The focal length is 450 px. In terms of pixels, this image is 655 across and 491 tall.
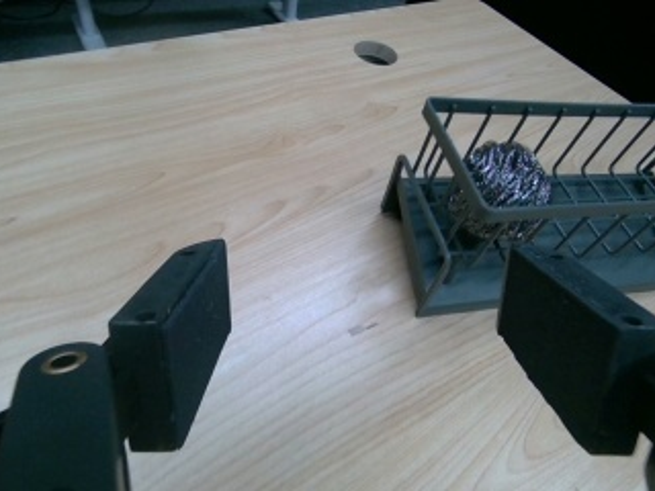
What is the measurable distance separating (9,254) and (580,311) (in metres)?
0.305

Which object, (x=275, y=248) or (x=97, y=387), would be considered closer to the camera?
(x=97, y=387)

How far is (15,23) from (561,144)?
5.772 ft

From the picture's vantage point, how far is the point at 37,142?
12.82 inches

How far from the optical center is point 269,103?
15.81 inches

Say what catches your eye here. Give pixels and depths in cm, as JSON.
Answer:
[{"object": "basket", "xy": [553, 105], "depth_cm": 28.7}]

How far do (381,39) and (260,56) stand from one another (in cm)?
15.1

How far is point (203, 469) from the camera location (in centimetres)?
21.8

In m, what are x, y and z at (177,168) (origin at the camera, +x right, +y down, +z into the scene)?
(-0.113, -0.058, 0.334)

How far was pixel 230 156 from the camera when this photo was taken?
352 millimetres

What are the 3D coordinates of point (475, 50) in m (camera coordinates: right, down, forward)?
(0.179, -0.236, 0.537)

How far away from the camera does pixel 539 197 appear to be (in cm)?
24.7

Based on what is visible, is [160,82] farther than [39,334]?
Yes

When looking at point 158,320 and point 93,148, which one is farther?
point 93,148

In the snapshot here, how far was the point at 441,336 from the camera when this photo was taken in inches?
11.28

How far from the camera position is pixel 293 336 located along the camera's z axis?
0.880 ft

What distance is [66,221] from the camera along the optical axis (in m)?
0.288

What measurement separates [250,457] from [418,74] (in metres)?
0.411
